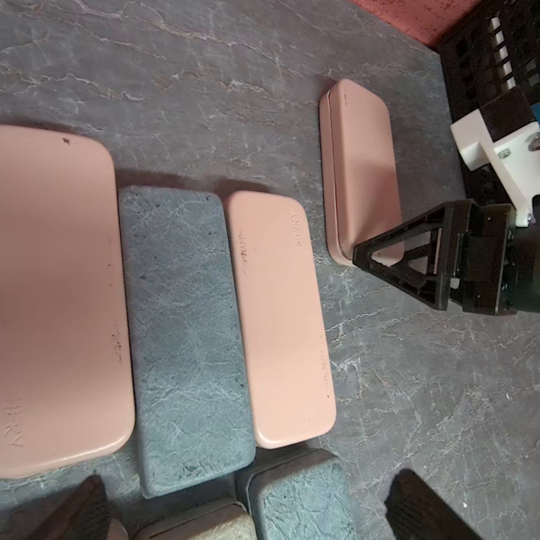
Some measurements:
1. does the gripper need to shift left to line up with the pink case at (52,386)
Yes.
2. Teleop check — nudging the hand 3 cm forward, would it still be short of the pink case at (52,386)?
Yes.
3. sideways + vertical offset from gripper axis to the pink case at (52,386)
9.4 cm left; 2.5 cm down.
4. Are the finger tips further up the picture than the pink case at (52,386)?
No.
